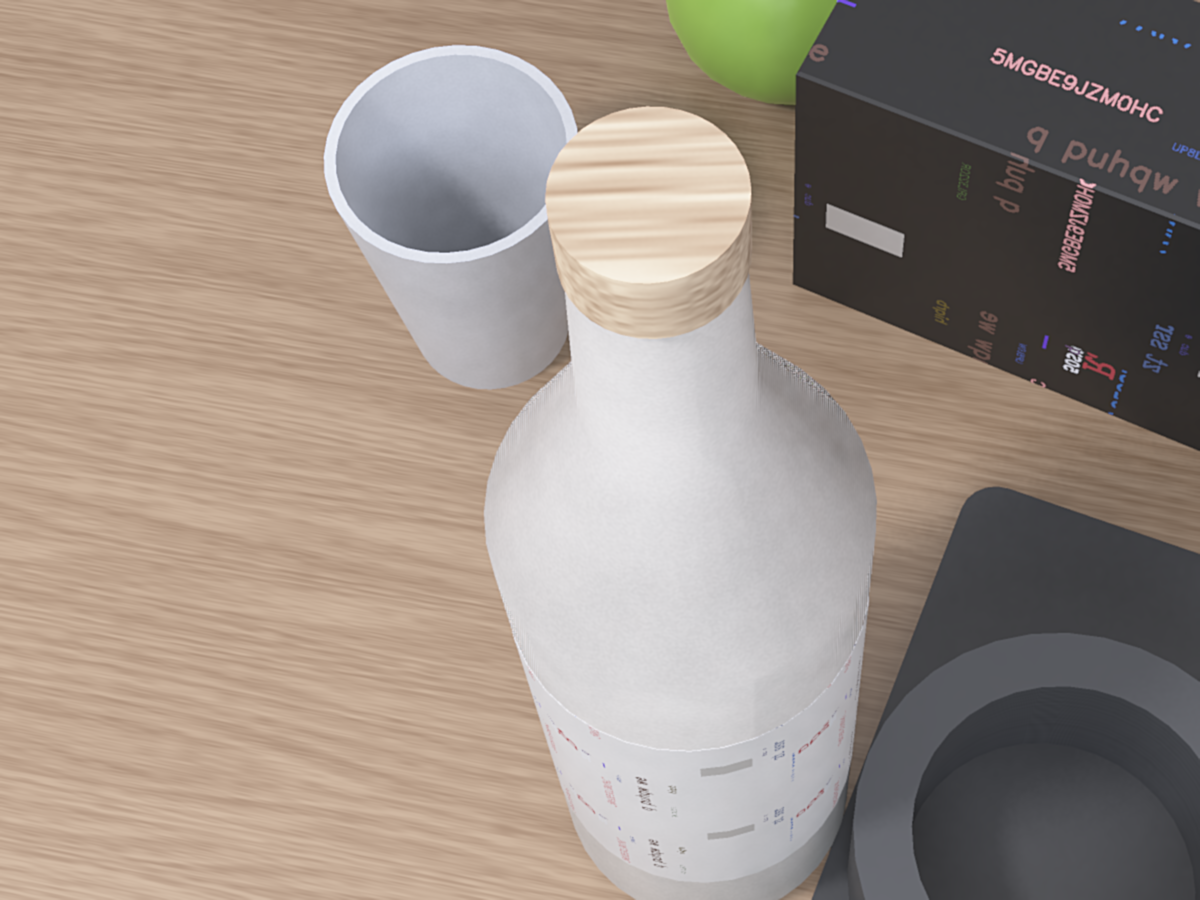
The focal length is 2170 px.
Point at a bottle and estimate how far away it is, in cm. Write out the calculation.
Location: (682, 534)
Edges: (487, 486), (875, 526)
Apparent size = sqrt((875 - 487)^2 + (526 - 486)^2) = 390 px
True size: about 7.4 cm
Depth = focal length * true size / apparent size = 2170 * 7.4 / 390 = 41.2 cm
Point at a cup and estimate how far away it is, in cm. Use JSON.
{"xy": [458, 189], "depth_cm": 63.2}
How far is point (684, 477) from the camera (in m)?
0.368
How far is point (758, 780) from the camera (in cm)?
46.5
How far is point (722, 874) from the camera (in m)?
0.530
